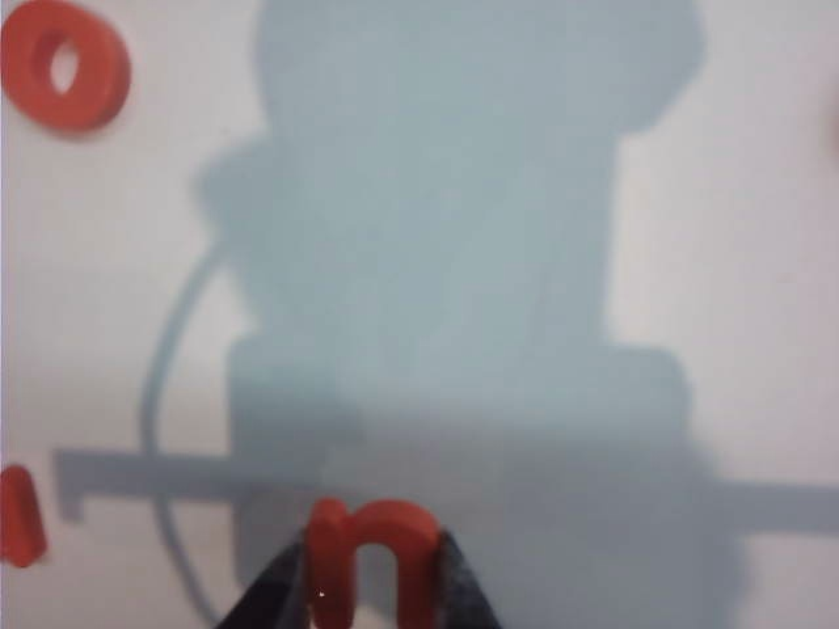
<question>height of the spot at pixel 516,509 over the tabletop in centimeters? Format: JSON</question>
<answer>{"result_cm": 0}</answer>
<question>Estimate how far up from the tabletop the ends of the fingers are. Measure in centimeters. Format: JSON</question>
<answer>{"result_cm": 4}</answer>
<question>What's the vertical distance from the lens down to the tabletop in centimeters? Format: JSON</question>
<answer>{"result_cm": 12}</answer>
